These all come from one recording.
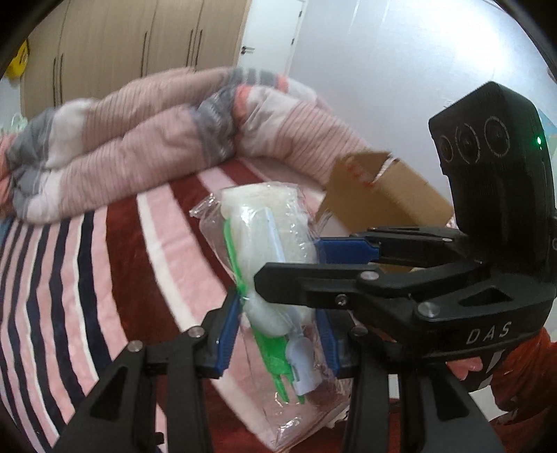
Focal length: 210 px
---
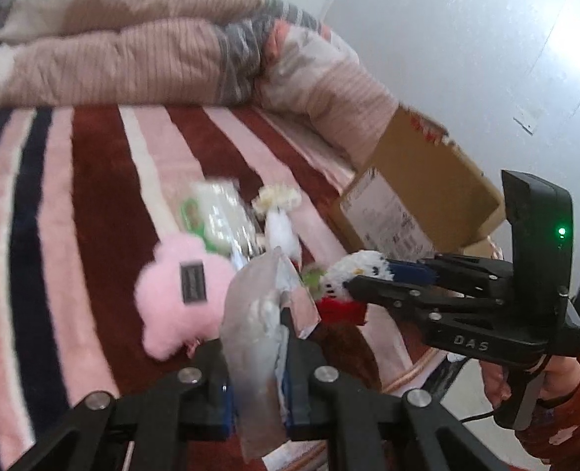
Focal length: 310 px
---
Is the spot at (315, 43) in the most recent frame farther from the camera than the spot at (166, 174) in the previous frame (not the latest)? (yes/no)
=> Yes.
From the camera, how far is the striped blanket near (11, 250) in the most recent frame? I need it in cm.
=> Around 16.8 centimeters.
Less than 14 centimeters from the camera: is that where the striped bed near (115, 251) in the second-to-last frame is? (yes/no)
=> No.
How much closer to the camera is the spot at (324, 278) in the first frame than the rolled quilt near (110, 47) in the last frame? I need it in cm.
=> 27.3 centimeters.
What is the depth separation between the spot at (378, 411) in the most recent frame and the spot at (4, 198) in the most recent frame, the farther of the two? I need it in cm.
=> Around 12.1 centimeters.
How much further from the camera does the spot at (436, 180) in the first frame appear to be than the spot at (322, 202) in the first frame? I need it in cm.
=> Around 119.5 centimeters.
